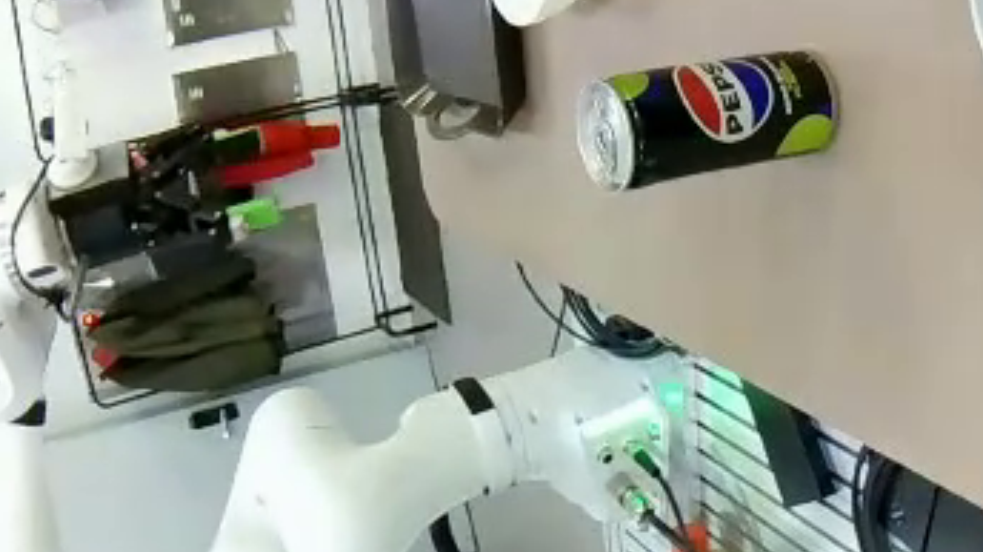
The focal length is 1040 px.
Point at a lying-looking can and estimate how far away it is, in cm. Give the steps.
Position in the image: (738, 112)
Edge pixels: (578, 141), (833, 90)
Size in pixels = √((833 - 578)² + (141 - 90)²) = 260 px
Physical size ≈ 12.4 cm
Depth = focal length · physical size / size in pixels = 1040 · 12.4 / 260 = 49.6 cm
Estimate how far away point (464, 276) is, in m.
3.815
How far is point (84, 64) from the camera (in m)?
3.142
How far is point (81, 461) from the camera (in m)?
3.701
